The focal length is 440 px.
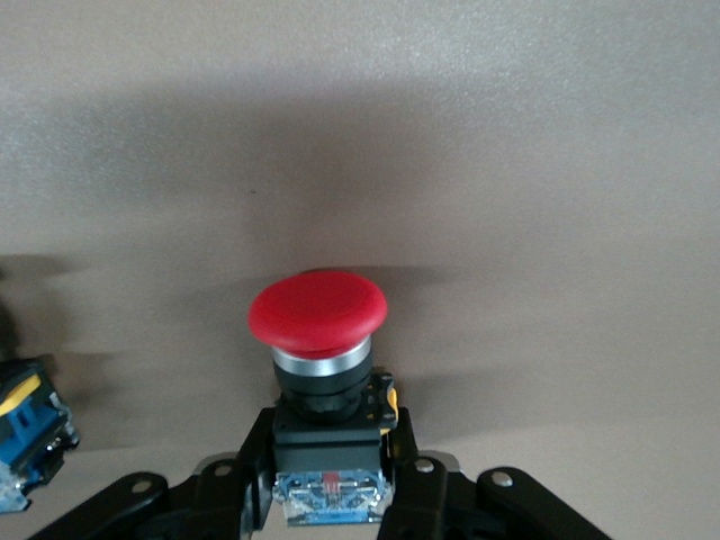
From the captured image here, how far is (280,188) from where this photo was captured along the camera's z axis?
0.436 ft

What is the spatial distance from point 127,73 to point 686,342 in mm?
199

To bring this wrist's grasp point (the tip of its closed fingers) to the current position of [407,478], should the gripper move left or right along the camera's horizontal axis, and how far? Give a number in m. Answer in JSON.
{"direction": "right", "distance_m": 0.022}

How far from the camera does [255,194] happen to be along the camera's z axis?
13.3 centimetres

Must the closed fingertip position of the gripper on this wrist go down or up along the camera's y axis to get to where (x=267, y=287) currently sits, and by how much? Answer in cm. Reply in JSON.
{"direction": "up", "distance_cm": 5.5}

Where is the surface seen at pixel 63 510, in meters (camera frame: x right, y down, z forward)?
(-0.125, 0.100, 0.181)

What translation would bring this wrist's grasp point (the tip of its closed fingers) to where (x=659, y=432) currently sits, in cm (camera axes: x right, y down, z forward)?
(12.4, 0.2, 0.1)

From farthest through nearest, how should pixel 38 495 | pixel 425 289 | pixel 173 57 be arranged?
1. pixel 38 495
2. pixel 425 289
3. pixel 173 57

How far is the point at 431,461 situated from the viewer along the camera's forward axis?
0.382 feet

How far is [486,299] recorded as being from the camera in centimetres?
14.5

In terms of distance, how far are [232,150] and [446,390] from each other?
0.359ft

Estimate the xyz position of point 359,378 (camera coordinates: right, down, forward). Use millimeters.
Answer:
(-1, 32, 129)

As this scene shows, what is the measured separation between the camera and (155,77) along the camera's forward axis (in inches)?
4.78

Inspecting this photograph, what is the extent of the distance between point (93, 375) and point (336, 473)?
0.096 metres

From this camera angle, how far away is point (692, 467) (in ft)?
0.559

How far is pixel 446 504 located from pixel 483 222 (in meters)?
0.080

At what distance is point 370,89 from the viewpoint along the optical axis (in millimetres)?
122

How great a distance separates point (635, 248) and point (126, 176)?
0.161 meters

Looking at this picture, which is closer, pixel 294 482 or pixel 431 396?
pixel 294 482

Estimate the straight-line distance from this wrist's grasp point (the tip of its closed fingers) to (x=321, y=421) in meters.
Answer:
0.037

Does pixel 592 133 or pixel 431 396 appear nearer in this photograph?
pixel 592 133

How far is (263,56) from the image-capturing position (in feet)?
0.392

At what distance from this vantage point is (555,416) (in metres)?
0.162

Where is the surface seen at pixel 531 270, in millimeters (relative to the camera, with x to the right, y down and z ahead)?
(55, 0, 142)

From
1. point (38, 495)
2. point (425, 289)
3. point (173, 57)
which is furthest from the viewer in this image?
point (38, 495)

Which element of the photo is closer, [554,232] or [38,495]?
[554,232]
